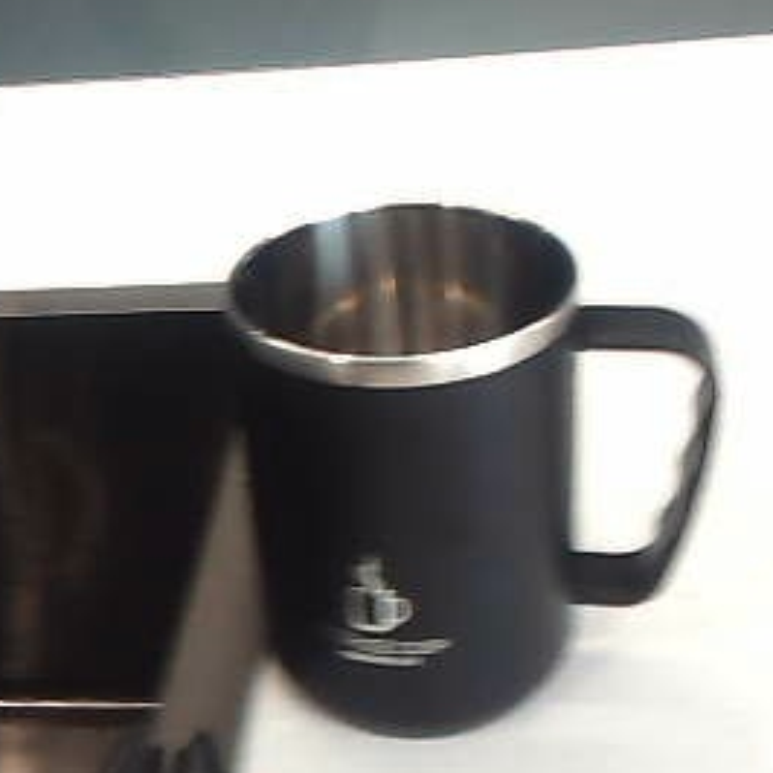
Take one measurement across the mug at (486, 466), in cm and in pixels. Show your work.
True size ≈ 12.3 cm
Endpoints: (453, 209), (518, 704)
Size in the image = √((518 - 453)² + (704 - 209)²) = 499 px
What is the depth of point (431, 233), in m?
0.340
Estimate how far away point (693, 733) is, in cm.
31.9
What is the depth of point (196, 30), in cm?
63.2
